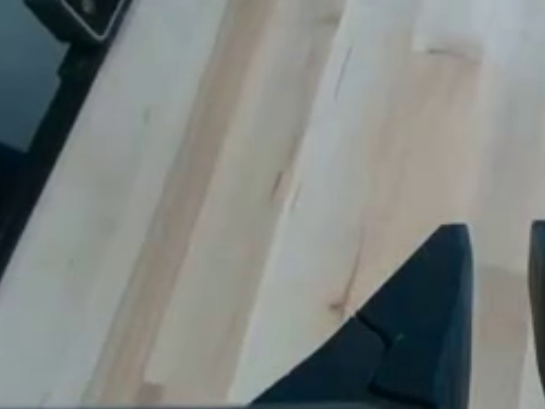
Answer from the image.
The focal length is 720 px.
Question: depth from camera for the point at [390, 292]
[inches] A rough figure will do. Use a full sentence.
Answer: The point at [390, 292] has a depth from the camera of 3 in.

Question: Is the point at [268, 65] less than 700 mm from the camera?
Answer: yes

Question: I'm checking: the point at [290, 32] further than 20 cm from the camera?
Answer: yes

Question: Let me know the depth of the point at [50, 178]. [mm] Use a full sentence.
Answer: The distance between the lens and the point at [50, 178] is 442 mm.

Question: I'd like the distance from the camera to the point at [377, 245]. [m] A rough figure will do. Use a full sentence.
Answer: The point at [377, 245] has a depth from the camera of 0.37 m.

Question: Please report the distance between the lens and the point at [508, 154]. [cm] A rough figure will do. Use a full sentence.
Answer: Relative to the camera, the point at [508, 154] sits at a depth of 36 cm.

